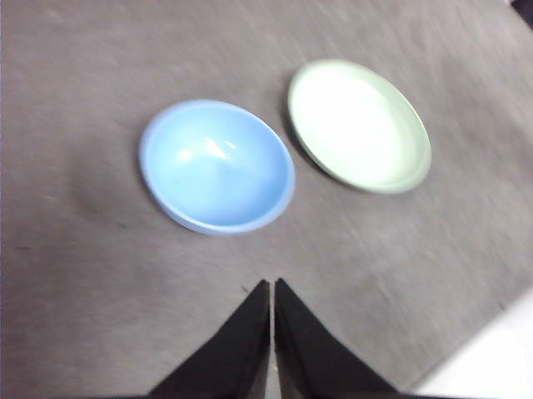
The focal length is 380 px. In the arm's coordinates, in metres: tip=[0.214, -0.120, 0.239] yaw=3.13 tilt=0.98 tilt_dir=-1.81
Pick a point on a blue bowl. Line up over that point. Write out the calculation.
Blue bowl: at (217, 168)
Spot straight below the gripper: (187, 385)
Gap right in the image ~ 0.004 m
Gap up in the image ~ 0.198 m
Image right, in the arm's axes = (cos(yaw), sin(yaw)) = (cos(3.13), sin(3.13)) = (-1.000, 0.012)
Image up, in the arm's axes = (-sin(yaw), cos(yaw)) = (-0.012, -1.000)
Move = gap right * image right + gap up * image up = 0.004 * (-1.000, 0.012) + 0.198 * (-0.012, -1.000) = (-0.006, -0.198) m
New position = tip + move = (0.214, -0.120) + (-0.006, -0.198) = (0.208, -0.318) m
Distance to move = sqrt((-0.006)**2 + (-0.198)**2) = 0.198 m
Lined up to begin with (within 0.02 m)? 0.198 >= 0.02, so no
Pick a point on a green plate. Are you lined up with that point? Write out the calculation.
Green plate: at (360, 129)
Spot straight below the gripper: (187, 385)
Gap right in the image ~ 0.186 m
Gap up in the image ~ 0.311 m
Image right, in the arm's axes = (cos(yaw), sin(yaw)) = (cos(3.13), sin(3.13)) = (-1.000, 0.012)
Image up, in the arm's axes = (-sin(yaw), cos(yaw)) = (-0.012, -1.000)
Move = gap right * image right + gap up * image up = 0.186 * (-1.000, 0.012) + 0.311 * (-0.012, -1.000) = (-0.190, -0.309) m
New position = tip + move = (0.214, -0.120) + (-0.190, -0.309) = (0.024, -0.429) m
Distance to move = sqrt((-0.190)**2 + (-0.309)**2) = 0.363 m
Lined up (within 0.02 m)? 0.363 >= 0.02, so no
